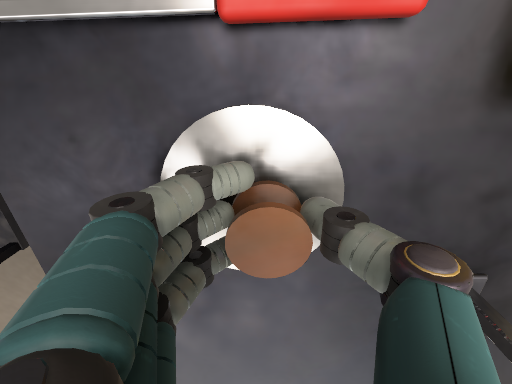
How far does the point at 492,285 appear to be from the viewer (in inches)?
11.54

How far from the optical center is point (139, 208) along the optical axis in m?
0.106

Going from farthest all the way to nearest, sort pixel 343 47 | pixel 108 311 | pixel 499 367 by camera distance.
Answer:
pixel 499 367 > pixel 343 47 > pixel 108 311

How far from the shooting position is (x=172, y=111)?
20.7 cm

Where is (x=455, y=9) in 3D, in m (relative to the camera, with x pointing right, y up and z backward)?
(0.152, 0.139, -0.174)

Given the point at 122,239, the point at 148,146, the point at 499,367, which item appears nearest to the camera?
the point at 122,239

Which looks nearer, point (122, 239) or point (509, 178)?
point (122, 239)

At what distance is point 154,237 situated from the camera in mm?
104

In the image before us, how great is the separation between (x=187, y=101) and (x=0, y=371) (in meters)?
0.197

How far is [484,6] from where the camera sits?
0.568ft

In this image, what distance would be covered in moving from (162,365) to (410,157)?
0.842 ft

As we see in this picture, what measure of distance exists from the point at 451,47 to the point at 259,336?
39.9 cm

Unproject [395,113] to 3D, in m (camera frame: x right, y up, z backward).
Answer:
(0.126, 0.071, -0.206)

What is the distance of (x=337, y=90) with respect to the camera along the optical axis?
0.199 meters

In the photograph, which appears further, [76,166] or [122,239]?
[76,166]

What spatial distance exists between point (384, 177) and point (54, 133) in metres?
0.326

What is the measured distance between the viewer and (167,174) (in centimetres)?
21.3

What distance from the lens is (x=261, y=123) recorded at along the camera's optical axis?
0.192 m

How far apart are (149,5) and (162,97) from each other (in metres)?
0.064

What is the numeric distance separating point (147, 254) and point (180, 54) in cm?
17.0

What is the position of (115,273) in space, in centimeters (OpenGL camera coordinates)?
(-4.4, -2.6, -7.2)

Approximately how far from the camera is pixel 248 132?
0.194 m

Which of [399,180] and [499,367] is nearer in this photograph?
[399,180]
